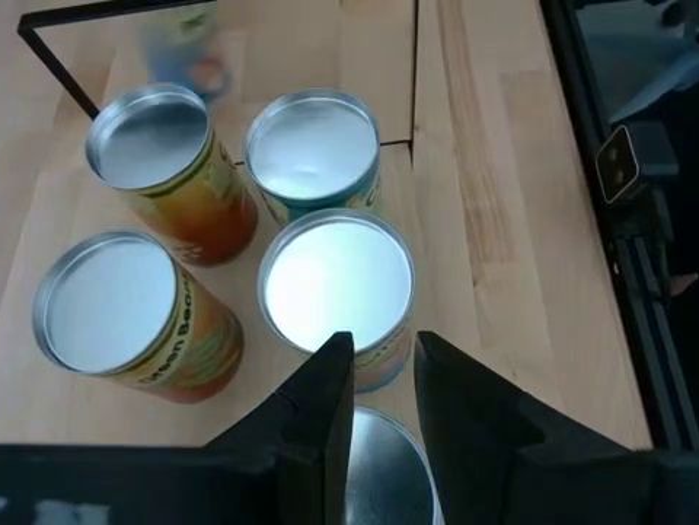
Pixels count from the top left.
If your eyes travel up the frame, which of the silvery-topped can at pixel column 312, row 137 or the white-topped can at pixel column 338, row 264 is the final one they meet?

The silvery-topped can

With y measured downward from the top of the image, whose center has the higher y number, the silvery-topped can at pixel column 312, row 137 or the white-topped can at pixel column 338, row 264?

The white-topped can

